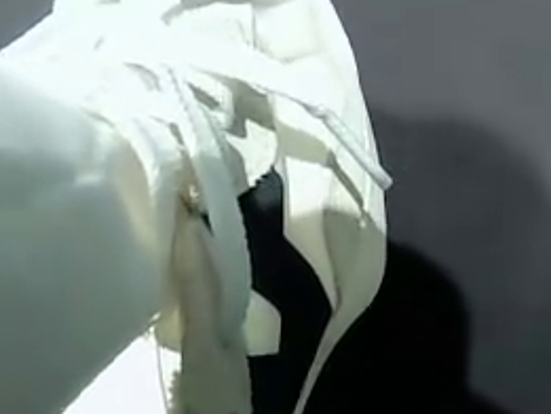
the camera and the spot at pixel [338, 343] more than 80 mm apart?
yes
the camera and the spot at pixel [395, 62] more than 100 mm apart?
yes
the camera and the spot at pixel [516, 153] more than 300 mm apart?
no
